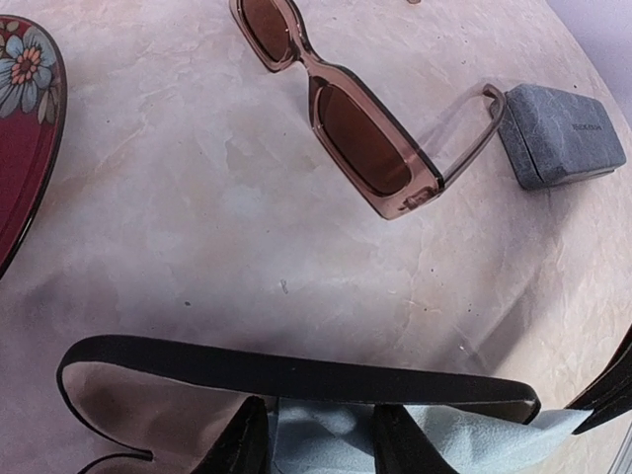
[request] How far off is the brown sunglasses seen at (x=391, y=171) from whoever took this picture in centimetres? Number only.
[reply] 12.9
